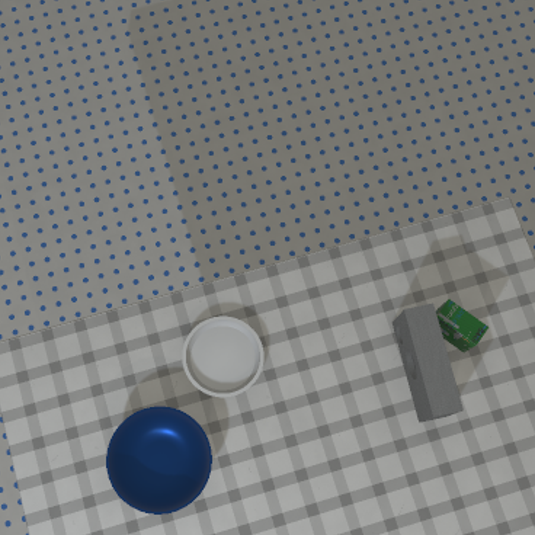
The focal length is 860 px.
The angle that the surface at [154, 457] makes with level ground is 0 degrees.
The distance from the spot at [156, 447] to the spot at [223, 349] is 15.2 centimeters.
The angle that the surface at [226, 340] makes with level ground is 0 degrees.
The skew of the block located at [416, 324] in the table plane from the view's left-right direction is 77 degrees.
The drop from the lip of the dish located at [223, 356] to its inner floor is 1.3 centimeters.
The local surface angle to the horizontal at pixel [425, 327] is 0 degrees.
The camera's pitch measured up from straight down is 16 degrees.
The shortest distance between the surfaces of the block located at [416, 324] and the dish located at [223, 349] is 17.6 centimeters.
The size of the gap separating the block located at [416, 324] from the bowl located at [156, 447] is 26.9 centimeters.
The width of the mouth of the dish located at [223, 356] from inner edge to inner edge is 9.6 centimeters.
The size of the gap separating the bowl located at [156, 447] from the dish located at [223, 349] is 4.2 centimeters.
